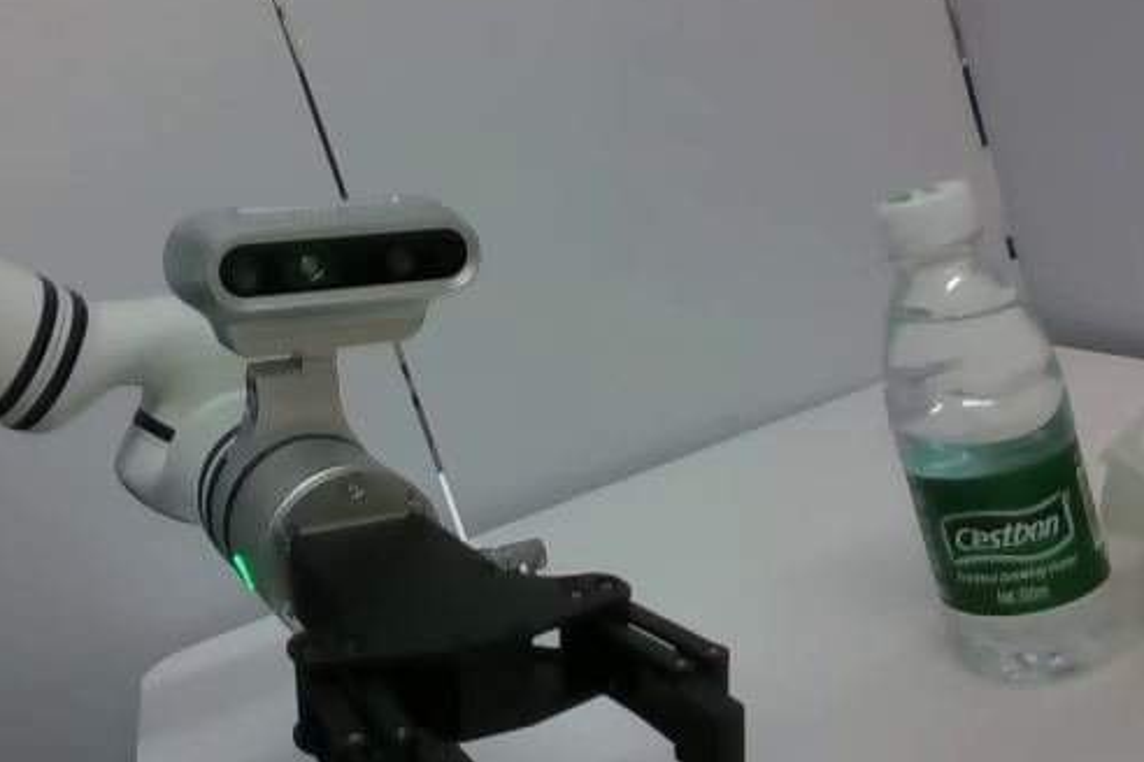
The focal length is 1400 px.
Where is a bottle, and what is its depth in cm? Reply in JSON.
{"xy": [977, 393], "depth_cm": 48.1}
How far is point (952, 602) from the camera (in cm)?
51.8
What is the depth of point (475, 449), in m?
0.907
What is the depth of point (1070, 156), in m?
0.833
